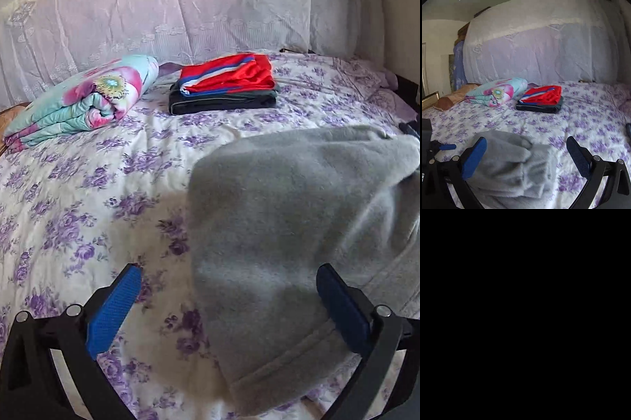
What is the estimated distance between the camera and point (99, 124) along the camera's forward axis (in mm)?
398

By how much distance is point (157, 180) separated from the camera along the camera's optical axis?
0.891 ft

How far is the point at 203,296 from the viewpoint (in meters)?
0.115

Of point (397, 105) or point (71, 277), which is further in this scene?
point (397, 105)

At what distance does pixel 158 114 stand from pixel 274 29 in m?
0.566

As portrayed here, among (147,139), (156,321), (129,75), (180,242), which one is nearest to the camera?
(156,321)

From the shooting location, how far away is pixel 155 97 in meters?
0.550

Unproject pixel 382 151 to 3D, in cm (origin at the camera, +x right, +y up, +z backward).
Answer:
(12.6, 4.3, -11.5)

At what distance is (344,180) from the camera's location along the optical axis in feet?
0.365

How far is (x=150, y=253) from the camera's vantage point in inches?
7.69

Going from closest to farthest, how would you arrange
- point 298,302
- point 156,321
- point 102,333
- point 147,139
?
point 102,333 → point 298,302 → point 156,321 → point 147,139

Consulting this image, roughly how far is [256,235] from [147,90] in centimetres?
67.0

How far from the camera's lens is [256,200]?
12.4 centimetres

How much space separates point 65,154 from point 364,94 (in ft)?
3.130

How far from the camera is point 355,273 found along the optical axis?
0.100 metres

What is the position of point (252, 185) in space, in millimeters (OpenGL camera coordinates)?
(26, 15, -128)

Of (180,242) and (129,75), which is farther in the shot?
(129,75)

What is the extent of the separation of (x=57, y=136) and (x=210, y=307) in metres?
0.547

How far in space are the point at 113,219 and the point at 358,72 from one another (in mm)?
965

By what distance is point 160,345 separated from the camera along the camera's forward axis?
0.439 ft

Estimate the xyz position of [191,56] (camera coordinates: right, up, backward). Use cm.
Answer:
(-8.2, 58.6, -65.9)

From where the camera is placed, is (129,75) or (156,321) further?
(129,75)

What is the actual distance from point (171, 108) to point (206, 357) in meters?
0.465
